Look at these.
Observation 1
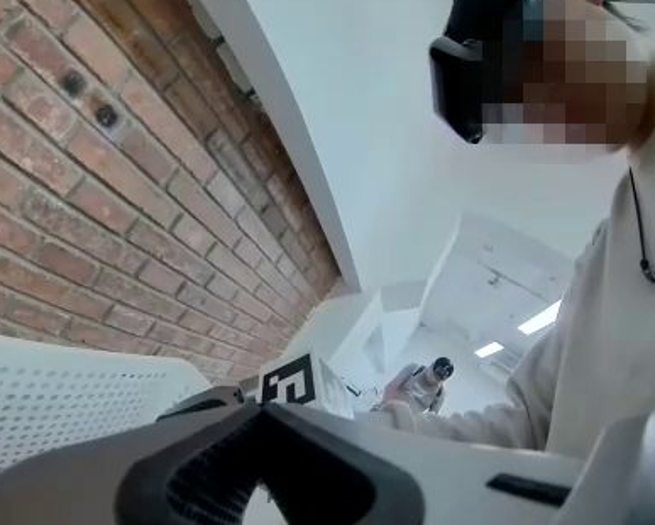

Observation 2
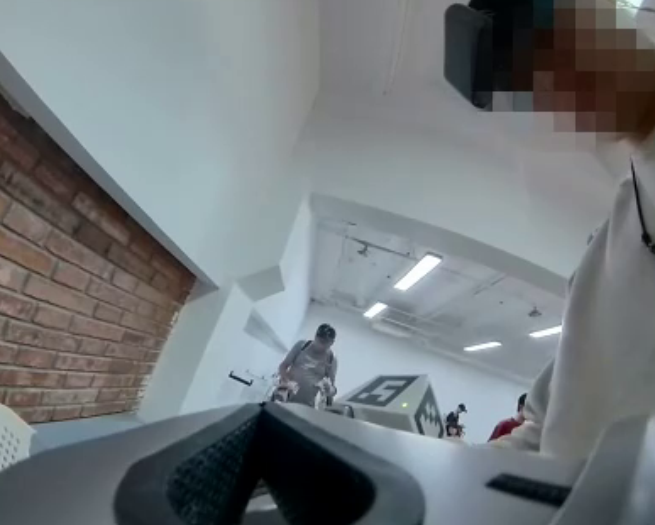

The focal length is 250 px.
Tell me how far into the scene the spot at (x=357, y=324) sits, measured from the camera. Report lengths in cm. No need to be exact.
487 centimetres, roughly.
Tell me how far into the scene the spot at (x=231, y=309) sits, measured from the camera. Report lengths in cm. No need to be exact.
Roughly 107 centimetres from the viewpoint.
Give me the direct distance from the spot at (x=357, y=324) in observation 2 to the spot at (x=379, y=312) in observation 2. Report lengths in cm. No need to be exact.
About 47 centimetres, straight-line.
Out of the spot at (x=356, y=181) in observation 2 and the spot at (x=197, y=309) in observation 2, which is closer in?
Going with the spot at (x=197, y=309) in observation 2.
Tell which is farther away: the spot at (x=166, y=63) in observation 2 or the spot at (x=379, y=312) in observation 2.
The spot at (x=379, y=312) in observation 2 is further away.
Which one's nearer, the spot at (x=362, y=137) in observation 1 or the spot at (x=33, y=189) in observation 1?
The spot at (x=33, y=189) in observation 1 is nearer the lens.
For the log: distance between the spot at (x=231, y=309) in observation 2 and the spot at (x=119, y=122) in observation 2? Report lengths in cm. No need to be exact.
They're about 87 centimetres apart.
